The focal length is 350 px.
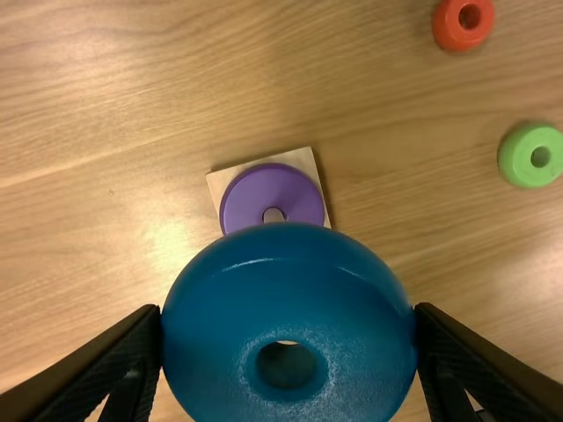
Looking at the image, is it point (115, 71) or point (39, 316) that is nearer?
point (115, 71)

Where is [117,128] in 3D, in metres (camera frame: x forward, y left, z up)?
(0.265, 0.130, 0.063)

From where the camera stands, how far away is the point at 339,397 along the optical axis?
8.2cm

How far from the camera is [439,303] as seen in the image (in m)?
0.319

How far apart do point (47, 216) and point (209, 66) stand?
178mm

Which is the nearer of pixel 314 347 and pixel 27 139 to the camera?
pixel 314 347

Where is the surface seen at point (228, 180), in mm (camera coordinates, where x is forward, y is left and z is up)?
(261, 42, 22)

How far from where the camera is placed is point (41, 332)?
0.296 metres

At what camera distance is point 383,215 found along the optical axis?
0.975ft

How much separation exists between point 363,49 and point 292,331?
25.1 centimetres

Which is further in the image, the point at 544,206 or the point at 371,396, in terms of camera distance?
the point at 544,206

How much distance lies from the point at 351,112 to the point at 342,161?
0.129 feet

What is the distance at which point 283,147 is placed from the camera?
278mm

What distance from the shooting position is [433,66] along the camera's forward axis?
274 millimetres

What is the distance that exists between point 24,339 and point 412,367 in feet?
1.124

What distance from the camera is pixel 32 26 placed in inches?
9.68

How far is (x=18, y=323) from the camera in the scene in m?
0.292
